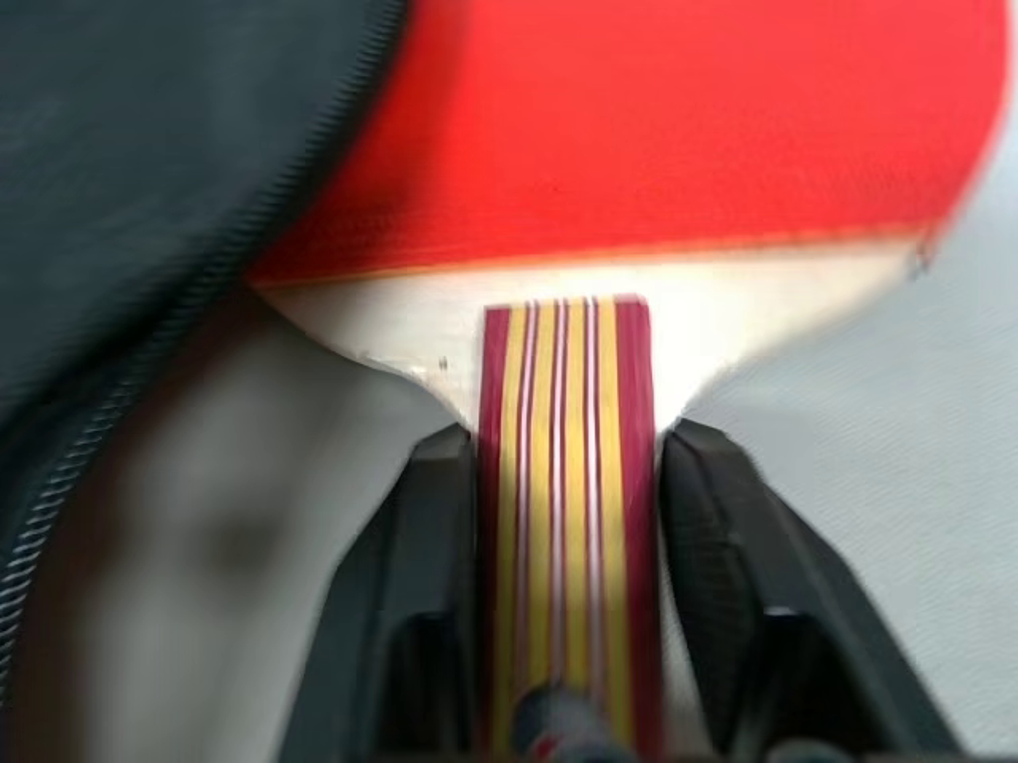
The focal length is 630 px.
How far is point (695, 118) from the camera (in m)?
0.11
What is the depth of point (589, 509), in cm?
8.2
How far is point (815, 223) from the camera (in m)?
0.10
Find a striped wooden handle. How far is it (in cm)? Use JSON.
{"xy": [567, 401], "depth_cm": 9.0}
